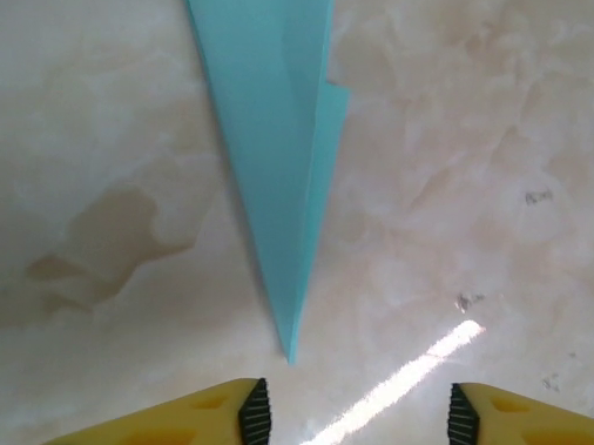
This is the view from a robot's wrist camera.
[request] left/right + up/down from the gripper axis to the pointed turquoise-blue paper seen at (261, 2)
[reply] Left: 3.4 cm and up: 7.4 cm
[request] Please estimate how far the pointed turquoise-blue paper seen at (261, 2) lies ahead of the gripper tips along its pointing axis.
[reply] 10.5 cm
